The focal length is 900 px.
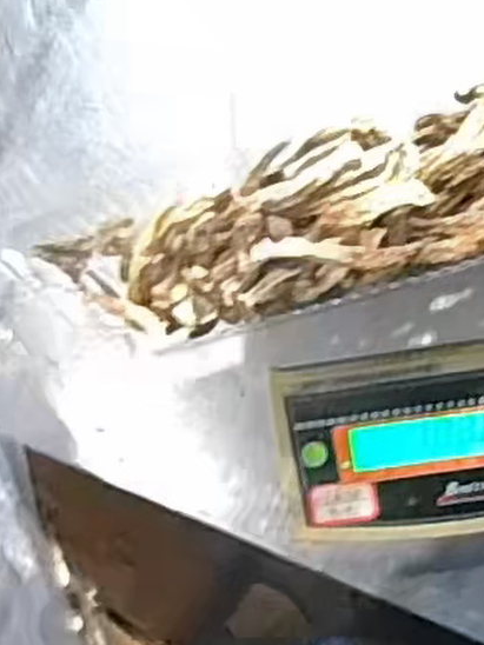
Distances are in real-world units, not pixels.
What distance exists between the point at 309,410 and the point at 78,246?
0.135m

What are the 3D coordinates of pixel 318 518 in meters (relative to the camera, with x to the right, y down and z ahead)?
(0.040, 0.100, 0.465)

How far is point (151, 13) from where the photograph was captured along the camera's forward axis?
1.754 feet

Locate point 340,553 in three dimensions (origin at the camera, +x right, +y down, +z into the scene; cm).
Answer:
(5.6, 12.7, 50.1)

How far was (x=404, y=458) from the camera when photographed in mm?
454

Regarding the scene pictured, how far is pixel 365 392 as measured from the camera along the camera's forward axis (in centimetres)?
44.0

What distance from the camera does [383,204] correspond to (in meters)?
0.341

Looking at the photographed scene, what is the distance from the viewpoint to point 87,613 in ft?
2.074

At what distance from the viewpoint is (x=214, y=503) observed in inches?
20.61

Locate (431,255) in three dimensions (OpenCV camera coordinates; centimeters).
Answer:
(7.8, -2.7, 36.0)

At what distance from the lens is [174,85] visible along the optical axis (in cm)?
53.3

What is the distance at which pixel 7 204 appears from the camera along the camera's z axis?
54.0 cm

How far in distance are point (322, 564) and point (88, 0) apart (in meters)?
0.354

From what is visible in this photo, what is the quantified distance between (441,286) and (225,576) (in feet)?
2.080

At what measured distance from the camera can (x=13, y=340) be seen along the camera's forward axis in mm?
534
